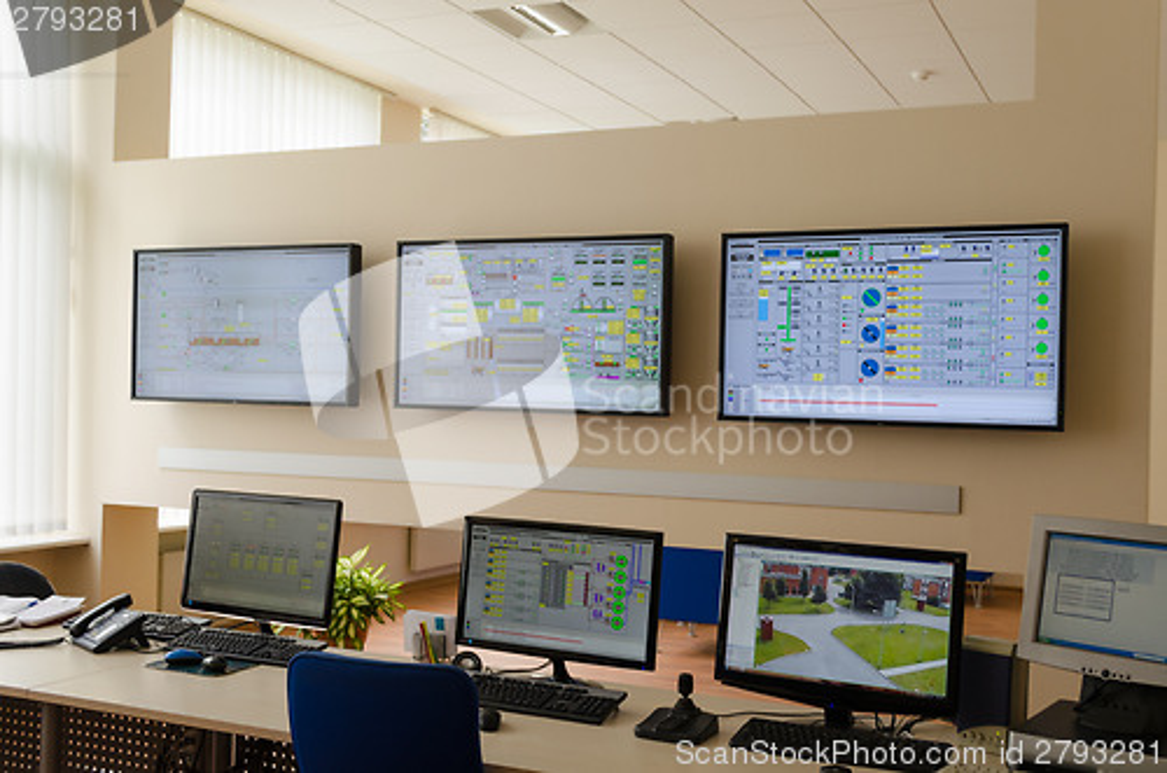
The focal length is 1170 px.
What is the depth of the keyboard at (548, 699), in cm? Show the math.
Edges: (471, 677), (624, 699)
Physical size ≈ 38.0 cm
Size in pixels = √((624 − 471)² + (699 − 677)²) = 155 px
Distance = focal length × physical size ÷ size in pixels = 1170 × 38.0 ÷ 155 = 286.8 cm
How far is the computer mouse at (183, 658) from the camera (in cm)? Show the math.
Edges: (164, 657), (202, 656)
Physical size ≈ 10.5 cm
Size in pixels = √((202 − 164)² + (657 − 656)²) = 38 px
Distance = focal length × physical size ÷ size in pixels = 1170 × 10.5 ÷ 38 = 323.3 cm
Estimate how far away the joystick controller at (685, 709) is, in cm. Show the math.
Edges: (635, 727), (718, 727)
Physical size ≈ 19.5 cm
Size in pixels = 718 − 635 = 83 px
Distance = focal length × physical size ÷ size in pixels = 1170 × 19.5 ÷ 83 = 274.9 cm
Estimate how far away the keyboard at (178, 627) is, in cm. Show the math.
Edges: (145, 616), (210, 623)
Physical size ≈ 20.1 cm
Size in pixels = √((210 − 145)² + (623 − 616)²) = 65 px
Distance = focal length × physical size ÷ size in pixels = 1170 × 20.1 ÷ 65 = 361.8 cm
